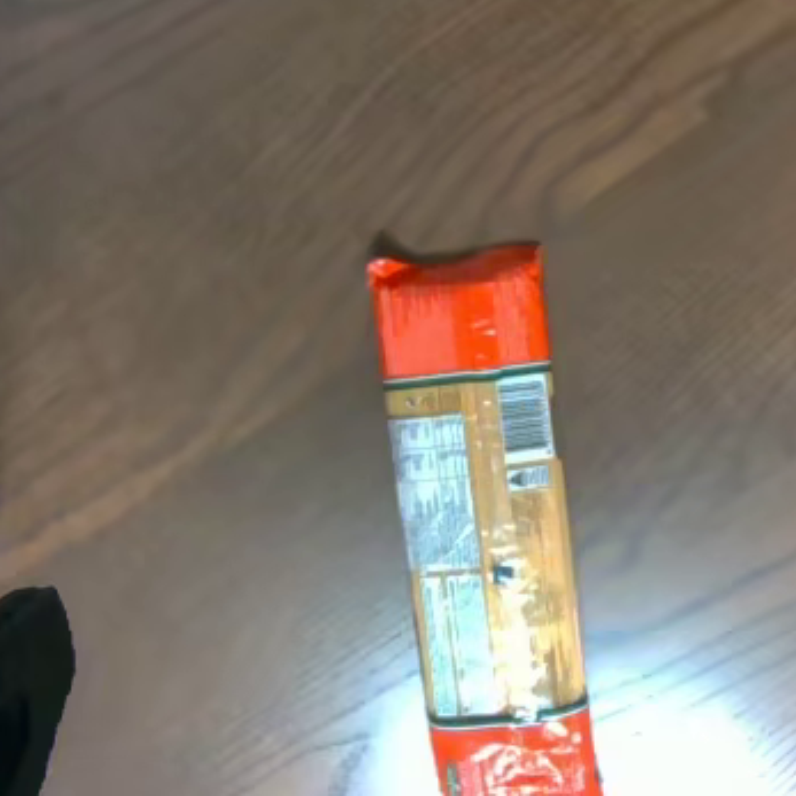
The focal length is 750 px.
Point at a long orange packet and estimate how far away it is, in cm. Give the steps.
Location: (478, 519)
Opposite edges: (402, 526), (566, 508)
Size in pixels = sqrt((566 - 402)^2 + (526 - 508)^2) = 165 px
True size ≈ 8.7 cm
Depth = focal length * true size / size in pixels = 750 * 8.7 / 165 = 39.5 cm
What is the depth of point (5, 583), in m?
0.425
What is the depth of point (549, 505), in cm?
39.0
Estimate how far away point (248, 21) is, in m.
0.408
